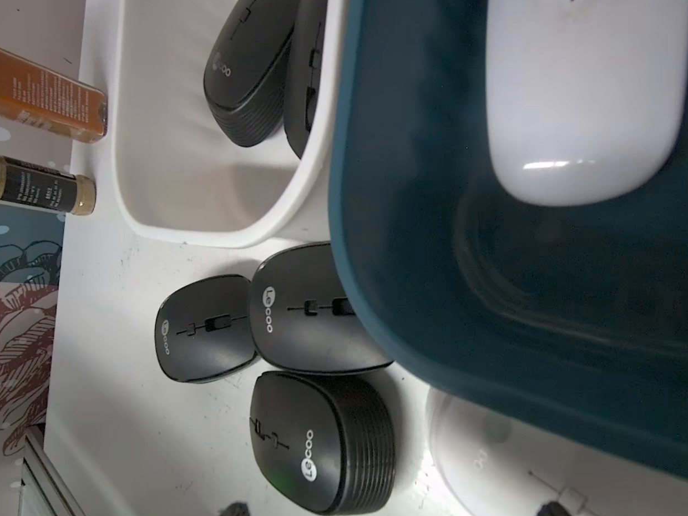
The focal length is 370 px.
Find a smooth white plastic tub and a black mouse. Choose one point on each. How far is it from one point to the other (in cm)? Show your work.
Smooth white plastic tub: pixel (210, 192), depth ≈ 22.9 cm
Black mouse: pixel (310, 335), depth ≈ 16.9 cm
Difference in the image plane ≈ 10.8 cm
Depth difference = 22.9 - 16.9 = 6.0 cm
Distance = √(difference in the image plane² + depth difference²) = √(10.8² + 6.0²) = 12.4 cm
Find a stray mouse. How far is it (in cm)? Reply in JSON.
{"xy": [321, 428], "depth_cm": 16.1}
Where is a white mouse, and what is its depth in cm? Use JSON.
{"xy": [587, 44], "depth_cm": 10.8}
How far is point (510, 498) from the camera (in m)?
0.116
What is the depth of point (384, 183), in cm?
11.9
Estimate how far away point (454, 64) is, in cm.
13.9
